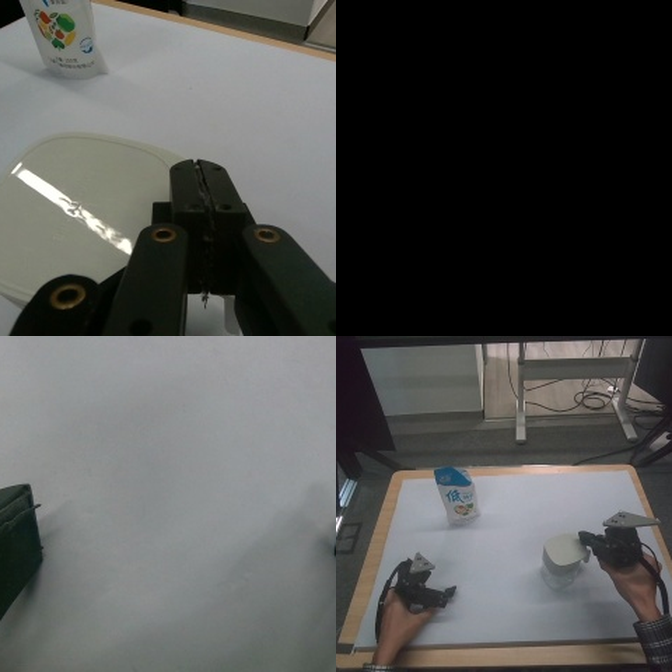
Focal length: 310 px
<question>Camera-to-spot at pixel (199, 123) range? I need it in inches. No need to be exact.</question>
<answer>12 in</answer>
<question>Depth check: which is nearer the camera, the spot at pixel (212, 173) or the spot at pixel (69, 313)?</question>
<answer>The spot at pixel (69, 313)</answer>
<question>Distance of the spot at pixel (58, 316) from the lens? I need it in inches. No need to be exact.</question>
<answer>2 in</answer>
<question>Could you check if the spot at pixel (220, 122) is closer to the camera than 30 in? Reply YES or NO.</question>
<answer>YES</answer>
<question>Report the depth value at the spot at pixel (262, 115). I need it in inches. No need to be exact.</question>
<answer>12 in</answer>
<question>what depth is the spot at pixel (76, 21) at
I need it in inches. No need to be exact.</question>
<answer>13 in</answer>
<question>Judging from the image, how far is the spot at pixel (58, 316) from the spot at pixel (199, 123)? I need it in inches. No need to be exact.</question>
<answer>11 in</answer>
<question>Let me check the distance from the spot at pixel (212, 173) to the spot at pixel (76, 21). I need it in inches. No need to be exact.</question>
<answer>12 in</answer>
